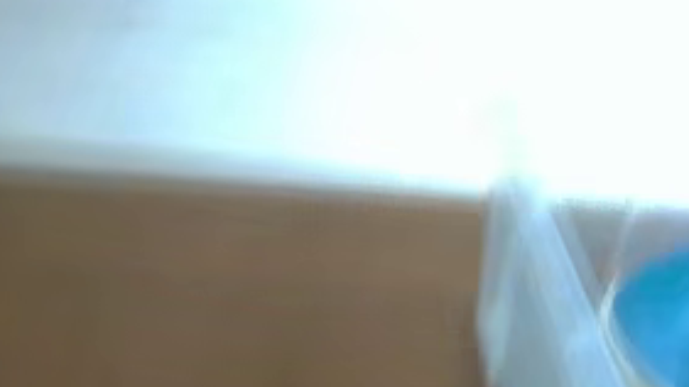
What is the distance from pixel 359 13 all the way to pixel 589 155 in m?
0.209

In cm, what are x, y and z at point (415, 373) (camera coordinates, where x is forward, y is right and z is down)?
(42.6, 3.8, 9.7)

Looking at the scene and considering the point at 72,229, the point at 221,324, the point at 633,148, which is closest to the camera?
the point at 221,324

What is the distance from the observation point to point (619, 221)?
479mm

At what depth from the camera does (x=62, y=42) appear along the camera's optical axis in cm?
59.6

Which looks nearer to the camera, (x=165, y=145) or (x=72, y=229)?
(x=72, y=229)

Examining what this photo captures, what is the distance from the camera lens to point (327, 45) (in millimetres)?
598

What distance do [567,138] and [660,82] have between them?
0.247 feet

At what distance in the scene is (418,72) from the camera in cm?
60.7

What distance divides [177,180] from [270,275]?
0.525 feet

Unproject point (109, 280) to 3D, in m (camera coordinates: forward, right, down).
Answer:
(0.487, -0.148, 0.055)

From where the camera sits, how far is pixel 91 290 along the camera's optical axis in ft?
1.564

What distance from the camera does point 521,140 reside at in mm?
627

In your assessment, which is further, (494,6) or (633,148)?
(633,148)

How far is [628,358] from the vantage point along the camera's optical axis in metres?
0.359

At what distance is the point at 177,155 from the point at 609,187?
0.341 meters

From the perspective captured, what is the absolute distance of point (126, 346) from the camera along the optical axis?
0.428 meters

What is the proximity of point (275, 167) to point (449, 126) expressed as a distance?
13.9 centimetres

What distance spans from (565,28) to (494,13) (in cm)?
5.2

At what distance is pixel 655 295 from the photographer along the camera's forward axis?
1.354 ft

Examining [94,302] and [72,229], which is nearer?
[94,302]

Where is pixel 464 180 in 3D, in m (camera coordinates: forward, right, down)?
(0.644, 0.094, -0.009)

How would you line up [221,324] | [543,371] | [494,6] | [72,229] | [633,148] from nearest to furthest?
[543,371] < [221,324] < [72,229] < [494,6] < [633,148]
